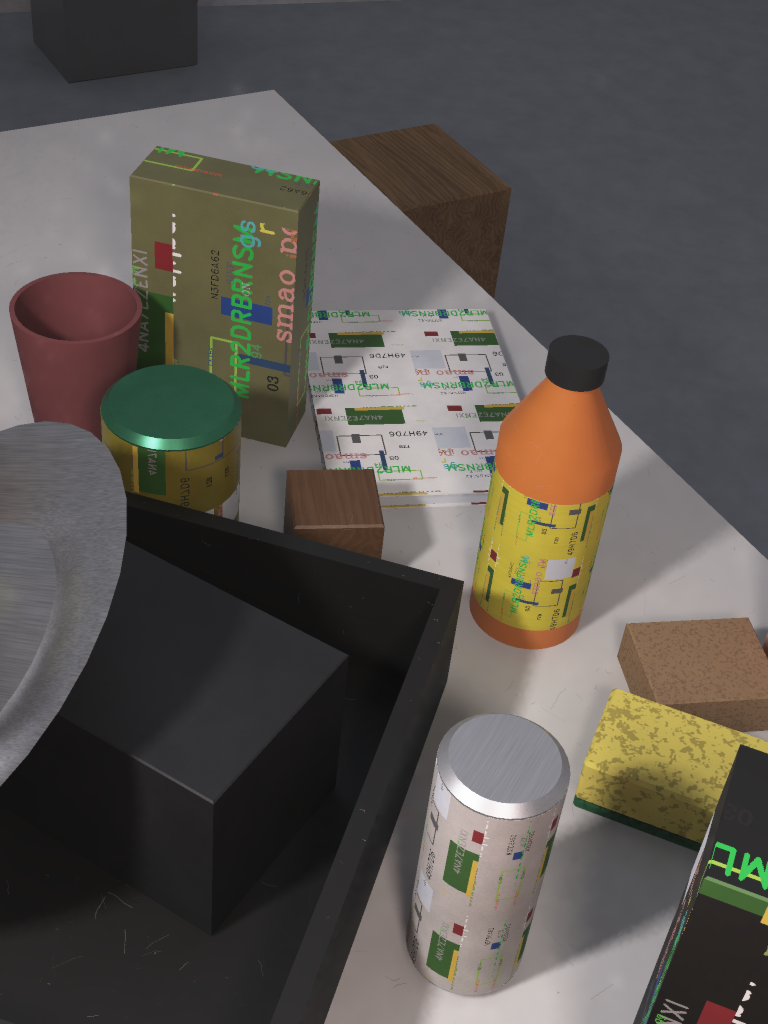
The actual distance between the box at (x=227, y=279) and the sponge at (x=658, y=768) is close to 37.5cm.
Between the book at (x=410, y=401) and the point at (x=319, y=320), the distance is 10.8cm.
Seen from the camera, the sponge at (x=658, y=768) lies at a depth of 69.6cm.
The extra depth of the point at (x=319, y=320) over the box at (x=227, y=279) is 16.4cm.
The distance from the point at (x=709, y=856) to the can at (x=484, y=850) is 13.3cm.
